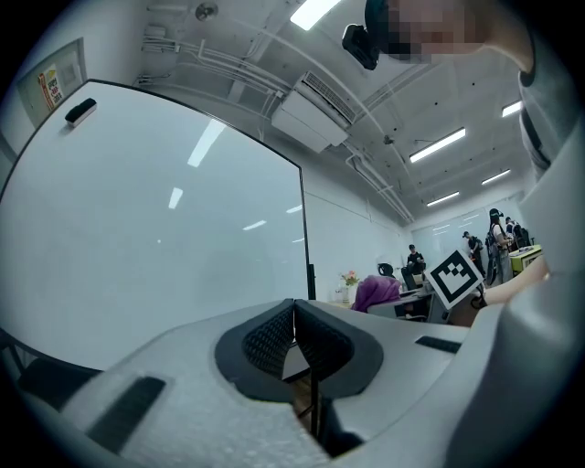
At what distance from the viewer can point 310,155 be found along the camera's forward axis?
6.689 ft

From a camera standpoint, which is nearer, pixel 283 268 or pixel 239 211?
pixel 239 211

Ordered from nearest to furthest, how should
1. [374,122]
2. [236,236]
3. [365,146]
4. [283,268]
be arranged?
[236,236] < [283,268] < [374,122] < [365,146]

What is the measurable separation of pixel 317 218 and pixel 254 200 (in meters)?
1.38

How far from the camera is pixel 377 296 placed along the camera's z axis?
0.21 meters

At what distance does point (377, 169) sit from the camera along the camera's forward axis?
2522 mm

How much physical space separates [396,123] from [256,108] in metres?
2.61

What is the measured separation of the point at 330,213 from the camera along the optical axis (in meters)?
1.96

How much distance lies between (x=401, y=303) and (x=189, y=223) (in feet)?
1.60

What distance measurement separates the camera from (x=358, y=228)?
2336mm

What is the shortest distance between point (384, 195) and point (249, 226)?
11.508ft

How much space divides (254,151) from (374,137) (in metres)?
3.07

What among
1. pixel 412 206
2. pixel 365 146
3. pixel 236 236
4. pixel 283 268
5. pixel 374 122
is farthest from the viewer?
pixel 412 206

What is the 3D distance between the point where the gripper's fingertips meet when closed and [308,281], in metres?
0.50

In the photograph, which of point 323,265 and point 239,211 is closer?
point 239,211

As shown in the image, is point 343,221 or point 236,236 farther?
point 343,221

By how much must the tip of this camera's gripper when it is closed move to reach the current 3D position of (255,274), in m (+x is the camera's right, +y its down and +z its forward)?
(-0.111, 0.086, 0.316)

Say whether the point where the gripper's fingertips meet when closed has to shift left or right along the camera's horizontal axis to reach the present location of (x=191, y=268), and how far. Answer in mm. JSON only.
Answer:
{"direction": "left", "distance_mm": 251}

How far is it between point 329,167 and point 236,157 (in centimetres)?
218.1

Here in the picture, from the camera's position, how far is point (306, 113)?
1.36 m

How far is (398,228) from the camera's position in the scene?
4.05m

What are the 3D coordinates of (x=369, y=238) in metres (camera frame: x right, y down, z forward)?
(1.621, 0.139, 2.522)

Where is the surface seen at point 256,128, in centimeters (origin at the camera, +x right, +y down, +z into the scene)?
(-40.1, -131.6, 152.4)

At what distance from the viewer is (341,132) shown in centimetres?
158.1

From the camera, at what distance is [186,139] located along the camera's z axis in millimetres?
354

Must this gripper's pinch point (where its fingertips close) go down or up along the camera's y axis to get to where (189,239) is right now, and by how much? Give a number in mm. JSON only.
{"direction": "up", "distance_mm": 33}

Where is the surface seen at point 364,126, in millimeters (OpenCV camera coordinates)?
(1457, -1996, 2088)
